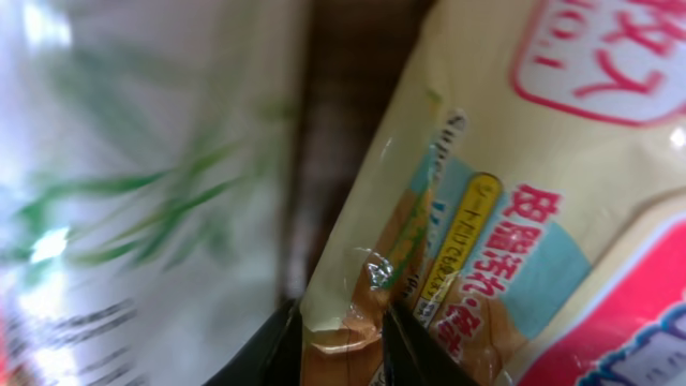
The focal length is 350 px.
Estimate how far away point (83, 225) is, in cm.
10.7
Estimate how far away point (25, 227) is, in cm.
10.5
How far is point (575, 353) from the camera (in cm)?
9.9
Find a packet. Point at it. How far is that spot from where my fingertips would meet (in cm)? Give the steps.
Where the fingertips would meet: pixel (339, 319), depth ≈ 9.5 cm
Packet: pixel (527, 153), depth ≈ 8.4 cm
Forward = object depth − fingertip depth = 8.4 − 9.5 = -1.1 cm
Right of the fingertips ≈ 4.6 cm
Down from the fingertips ≈ -4.4 cm
Straight-line distance = √(forward² + right² + down²) = √((-1.1)² + 4.6² + (-4.4)²) = 6.5 cm
